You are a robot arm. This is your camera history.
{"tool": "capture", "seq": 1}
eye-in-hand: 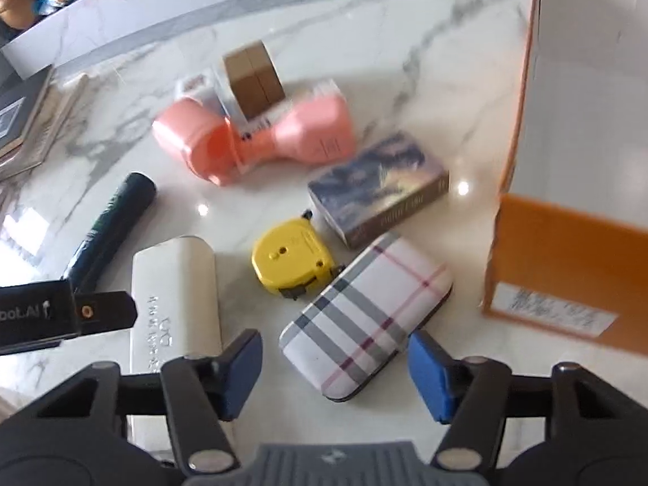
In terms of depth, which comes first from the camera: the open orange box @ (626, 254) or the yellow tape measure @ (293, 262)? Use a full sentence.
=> Out of the open orange box @ (626, 254) and the yellow tape measure @ (293, 262), closest to the camera is the open orange box.
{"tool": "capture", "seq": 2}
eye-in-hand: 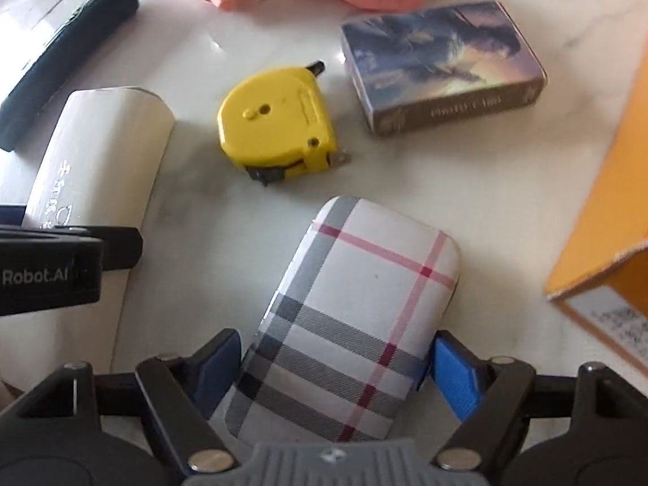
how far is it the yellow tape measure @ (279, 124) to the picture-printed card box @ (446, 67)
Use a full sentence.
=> distance from the yellow tape measure @ (279, 124) to the picture-printed card box @ (446, 67) is roughly 7.4 cm
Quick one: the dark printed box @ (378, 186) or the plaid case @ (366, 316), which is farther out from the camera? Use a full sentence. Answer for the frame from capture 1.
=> Of the plaid case @ (366, 316) and the dark printed box @ (378, 186), the more distant from the viewpoint is the dark printed box.
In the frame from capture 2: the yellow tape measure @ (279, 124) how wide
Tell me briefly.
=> Edge to edge, the yellow tape measure @ (279, 124) spans 4.4 cm.
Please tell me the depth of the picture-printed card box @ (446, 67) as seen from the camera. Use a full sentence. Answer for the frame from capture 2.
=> The depth at the picture-printed card box @ (446, 67) is 16.4 cm.
